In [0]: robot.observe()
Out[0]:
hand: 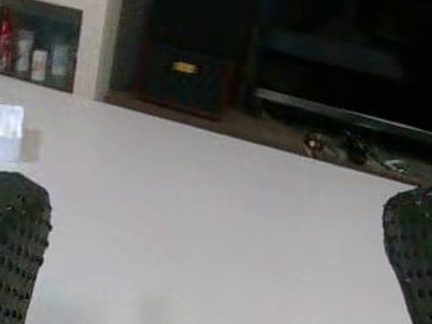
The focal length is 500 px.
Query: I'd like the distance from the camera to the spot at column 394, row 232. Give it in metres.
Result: 0.10m
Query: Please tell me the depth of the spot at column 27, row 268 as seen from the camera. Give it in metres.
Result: 0.09m
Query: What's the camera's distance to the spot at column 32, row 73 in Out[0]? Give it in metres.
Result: 1.38m
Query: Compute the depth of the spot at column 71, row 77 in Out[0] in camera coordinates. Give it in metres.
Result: 1.38m
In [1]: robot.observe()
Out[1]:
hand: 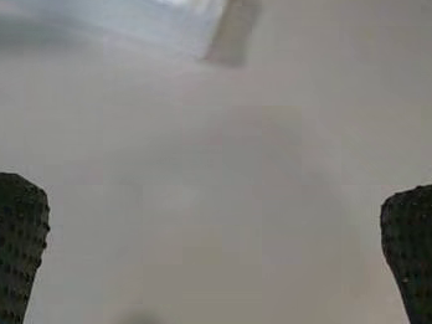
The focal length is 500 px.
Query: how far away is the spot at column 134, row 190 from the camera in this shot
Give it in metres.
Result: 0.22m
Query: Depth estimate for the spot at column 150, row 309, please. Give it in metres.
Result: 0.18m
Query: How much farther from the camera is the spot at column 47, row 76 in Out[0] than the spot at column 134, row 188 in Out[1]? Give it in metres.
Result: 1.17m
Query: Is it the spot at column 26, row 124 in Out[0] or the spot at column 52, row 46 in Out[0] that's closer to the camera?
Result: the spot at column 26, row 124 in Out[0]
